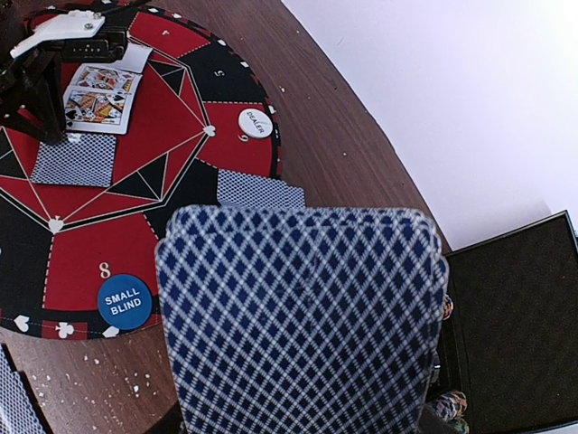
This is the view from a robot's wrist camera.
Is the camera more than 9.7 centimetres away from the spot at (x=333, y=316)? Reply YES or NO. NO
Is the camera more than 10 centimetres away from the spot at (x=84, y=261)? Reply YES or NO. YES
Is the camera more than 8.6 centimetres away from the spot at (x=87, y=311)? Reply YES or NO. YES
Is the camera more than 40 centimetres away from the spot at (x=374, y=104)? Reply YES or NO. YES
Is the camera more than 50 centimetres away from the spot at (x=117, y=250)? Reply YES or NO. NO
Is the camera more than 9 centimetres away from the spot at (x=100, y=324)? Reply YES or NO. YES
